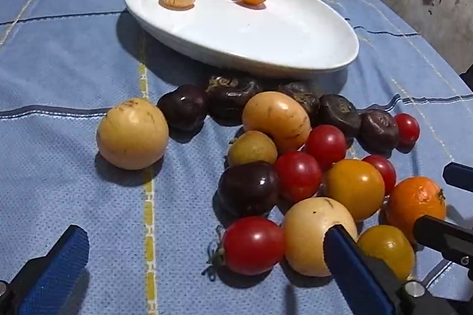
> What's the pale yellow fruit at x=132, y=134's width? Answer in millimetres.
40 millimetres
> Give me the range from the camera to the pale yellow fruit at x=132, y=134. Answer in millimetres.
147 millimetres
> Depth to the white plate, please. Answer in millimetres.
305 millimetres
